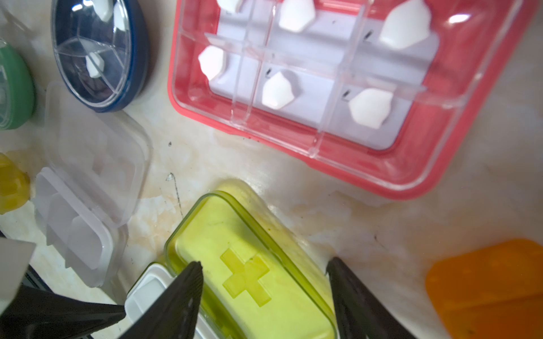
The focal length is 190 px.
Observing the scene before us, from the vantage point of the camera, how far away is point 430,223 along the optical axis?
8.0 centimetres

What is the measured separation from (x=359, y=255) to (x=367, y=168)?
0.046 meters

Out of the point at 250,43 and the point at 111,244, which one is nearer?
the point at 250,43

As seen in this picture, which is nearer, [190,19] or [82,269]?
[190,19]

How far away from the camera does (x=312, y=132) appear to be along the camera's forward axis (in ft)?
0.273

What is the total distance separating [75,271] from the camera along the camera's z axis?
16.2 cm

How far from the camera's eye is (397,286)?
8.9cm

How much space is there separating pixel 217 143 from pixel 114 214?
0.114 m

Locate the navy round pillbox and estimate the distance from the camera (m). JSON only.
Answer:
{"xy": [97, 53], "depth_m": 0.120}

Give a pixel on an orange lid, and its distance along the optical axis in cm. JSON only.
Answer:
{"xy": [484, 287], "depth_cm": 6.6}

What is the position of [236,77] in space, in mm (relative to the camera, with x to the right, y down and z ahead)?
(-14, -39, 92)

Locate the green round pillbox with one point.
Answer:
(14,85)

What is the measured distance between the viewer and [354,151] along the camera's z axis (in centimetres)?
7.7

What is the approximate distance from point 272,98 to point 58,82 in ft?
0.615

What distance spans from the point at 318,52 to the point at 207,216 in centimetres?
10.4

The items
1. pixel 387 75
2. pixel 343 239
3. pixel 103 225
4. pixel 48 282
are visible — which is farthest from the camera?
pixel 48 282

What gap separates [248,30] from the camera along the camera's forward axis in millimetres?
87

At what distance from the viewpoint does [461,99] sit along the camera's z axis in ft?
0.190

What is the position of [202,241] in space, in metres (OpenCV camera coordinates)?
(-0.042, 0.048, 0.127)

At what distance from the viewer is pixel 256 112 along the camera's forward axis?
8.8 centimetres

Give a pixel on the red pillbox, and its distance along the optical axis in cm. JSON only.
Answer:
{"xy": [323, 87], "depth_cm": 8.1}
